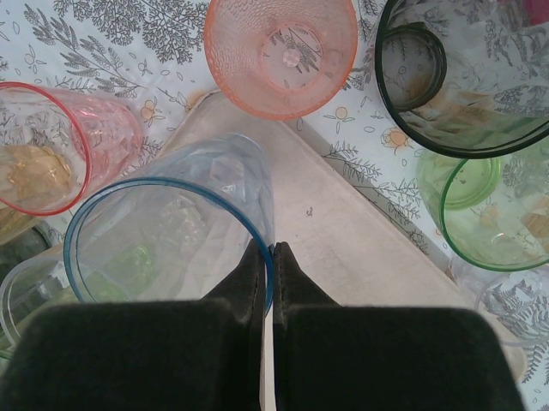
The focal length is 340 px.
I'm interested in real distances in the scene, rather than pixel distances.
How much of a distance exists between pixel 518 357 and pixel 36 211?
41.9cm

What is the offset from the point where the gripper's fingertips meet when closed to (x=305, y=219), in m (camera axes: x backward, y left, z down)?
(-0.145, -0.028, -0.006)

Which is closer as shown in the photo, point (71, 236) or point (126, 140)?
point (71, 236)

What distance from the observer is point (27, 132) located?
29.9cm

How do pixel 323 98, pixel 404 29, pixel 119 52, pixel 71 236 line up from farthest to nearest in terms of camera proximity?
pixel 119 52, pixel 404 29, pixel 323 98, pixel 71 236

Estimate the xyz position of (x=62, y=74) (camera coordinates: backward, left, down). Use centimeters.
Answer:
(-28.1, 18.0, -10.9)

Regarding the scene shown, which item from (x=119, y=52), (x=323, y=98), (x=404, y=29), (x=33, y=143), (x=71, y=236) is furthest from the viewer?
(x=33, y=143)

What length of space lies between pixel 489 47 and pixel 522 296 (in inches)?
8.47

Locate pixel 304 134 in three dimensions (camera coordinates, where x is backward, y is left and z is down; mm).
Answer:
(-275, -23, -57)

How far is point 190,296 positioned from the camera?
0.165 m

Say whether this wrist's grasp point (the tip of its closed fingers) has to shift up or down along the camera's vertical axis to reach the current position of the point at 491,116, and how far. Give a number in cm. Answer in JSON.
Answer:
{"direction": "up", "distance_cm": 6.2}

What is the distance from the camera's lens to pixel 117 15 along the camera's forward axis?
263 mm

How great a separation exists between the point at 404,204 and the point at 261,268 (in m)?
0.210

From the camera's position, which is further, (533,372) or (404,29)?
(533,372)

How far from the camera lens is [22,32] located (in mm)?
274

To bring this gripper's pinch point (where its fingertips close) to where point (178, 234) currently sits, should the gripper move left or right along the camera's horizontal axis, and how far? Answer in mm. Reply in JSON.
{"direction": "left", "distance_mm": 52}

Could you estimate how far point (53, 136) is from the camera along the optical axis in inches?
11.78

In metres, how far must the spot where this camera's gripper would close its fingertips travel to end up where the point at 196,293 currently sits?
0.048

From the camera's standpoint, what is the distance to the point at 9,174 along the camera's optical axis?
0.235m

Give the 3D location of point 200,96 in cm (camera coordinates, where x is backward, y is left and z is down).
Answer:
(-27.5, 6.2, -8.8)

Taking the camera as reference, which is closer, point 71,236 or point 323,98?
point 71,236

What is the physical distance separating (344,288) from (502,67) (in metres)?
0.217

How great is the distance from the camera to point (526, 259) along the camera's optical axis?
0.201 metres

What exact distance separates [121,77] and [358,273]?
0.265 m

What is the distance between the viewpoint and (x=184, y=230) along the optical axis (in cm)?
18.8

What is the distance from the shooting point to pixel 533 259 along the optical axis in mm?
198

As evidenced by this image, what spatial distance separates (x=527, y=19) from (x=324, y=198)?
191mm
